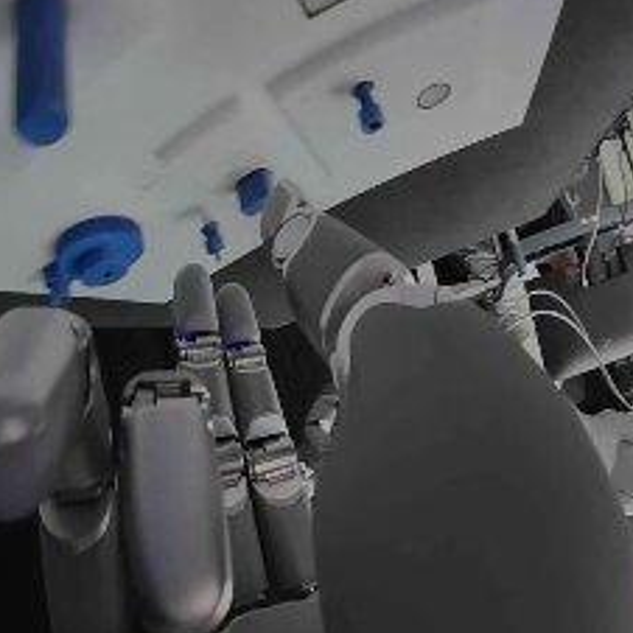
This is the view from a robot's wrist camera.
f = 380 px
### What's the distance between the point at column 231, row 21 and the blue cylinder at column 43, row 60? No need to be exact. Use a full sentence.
From the point at column 231, row 21 to the blue cylinder at column 43, row 60 it is 8 cm.

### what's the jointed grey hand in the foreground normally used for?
It's used to grasp and handle objects.

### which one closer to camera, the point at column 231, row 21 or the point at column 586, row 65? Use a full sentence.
When the point at column 231, row 21 and the point at column 586, row 65 are compared by distance to the camera, the closer is the point at column 231, row 21.

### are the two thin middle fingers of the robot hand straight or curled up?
Mostly straight

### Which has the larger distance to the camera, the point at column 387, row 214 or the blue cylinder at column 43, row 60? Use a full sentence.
Of the pair the point at column 387, row 214 and the blue cylinder at column 43, row 60, the one farther out is the point at column 387, row 214.

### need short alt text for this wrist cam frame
Grey robot hand near blue parts on a white surface

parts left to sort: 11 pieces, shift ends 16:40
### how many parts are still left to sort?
There are 11 pieces left to sort.

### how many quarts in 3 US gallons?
12 quarts

